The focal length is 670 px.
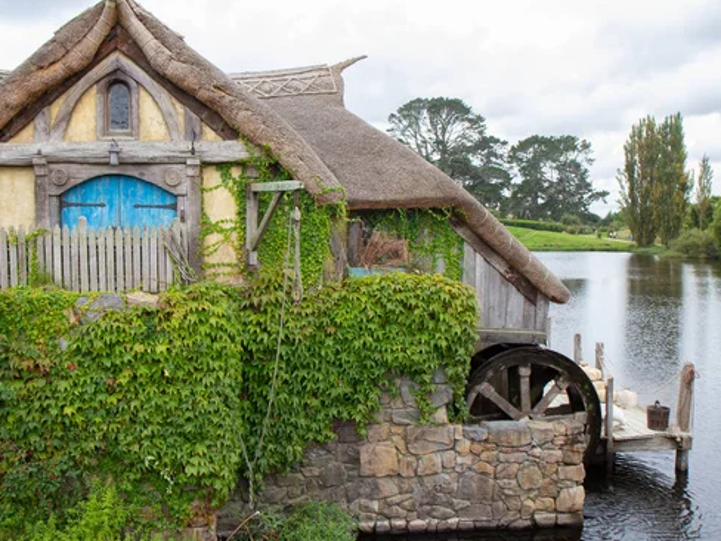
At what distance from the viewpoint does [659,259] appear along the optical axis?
49700mm

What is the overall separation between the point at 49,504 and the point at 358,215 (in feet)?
19.0

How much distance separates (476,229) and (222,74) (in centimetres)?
458

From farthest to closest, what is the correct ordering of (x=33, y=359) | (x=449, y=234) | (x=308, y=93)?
(x=308, y=93)
(x=449, y=234)
(x=33, y=359)

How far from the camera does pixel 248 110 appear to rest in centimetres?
822

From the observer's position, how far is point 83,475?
7169 mm

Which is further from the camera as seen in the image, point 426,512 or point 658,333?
point 658,333

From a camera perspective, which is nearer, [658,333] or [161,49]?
[161,49]

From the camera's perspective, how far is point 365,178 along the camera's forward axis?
10.2 m

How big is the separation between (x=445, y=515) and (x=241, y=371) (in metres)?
3.53

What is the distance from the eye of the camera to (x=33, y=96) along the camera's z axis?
828 centimetres

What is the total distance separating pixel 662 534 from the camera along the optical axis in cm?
1031

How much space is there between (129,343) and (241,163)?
280 centimetres

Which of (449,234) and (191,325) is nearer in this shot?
(191,325)

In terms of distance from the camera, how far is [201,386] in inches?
283

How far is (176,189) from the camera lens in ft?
28.4

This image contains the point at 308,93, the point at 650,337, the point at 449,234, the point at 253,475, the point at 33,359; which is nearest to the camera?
the point at 33,359

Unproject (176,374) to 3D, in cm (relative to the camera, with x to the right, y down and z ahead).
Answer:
(-196, 111, 712)

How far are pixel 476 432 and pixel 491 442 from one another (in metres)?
0.27

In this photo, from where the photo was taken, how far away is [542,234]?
61.4m

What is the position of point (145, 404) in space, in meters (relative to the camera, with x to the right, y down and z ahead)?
(-2.29, 1.42, 7.09)

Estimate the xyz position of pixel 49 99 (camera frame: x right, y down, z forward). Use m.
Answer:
(-3.98, -2.19, 8.44)

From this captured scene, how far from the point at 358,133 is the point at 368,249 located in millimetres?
2122
